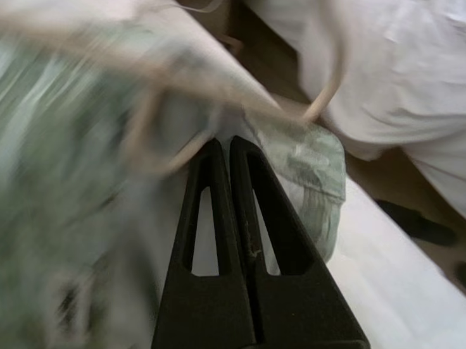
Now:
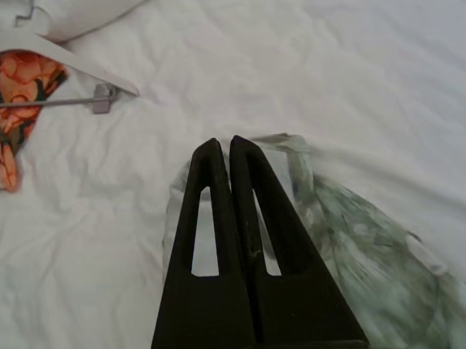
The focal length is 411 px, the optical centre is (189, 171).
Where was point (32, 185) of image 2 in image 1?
out of view
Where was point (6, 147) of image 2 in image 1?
out of view
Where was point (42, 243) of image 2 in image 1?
out of view
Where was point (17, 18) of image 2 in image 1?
out of view
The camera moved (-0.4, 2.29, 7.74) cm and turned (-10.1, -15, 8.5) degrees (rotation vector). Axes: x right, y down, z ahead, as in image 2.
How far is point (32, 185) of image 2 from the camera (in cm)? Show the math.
Same point in image 1: out of view, so can't triangulate
Depth ≈ 61.0 cm
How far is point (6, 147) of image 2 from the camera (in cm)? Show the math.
Same point in image 1: out of view, so can't triangulate
Depth ≈ 64.0 cm
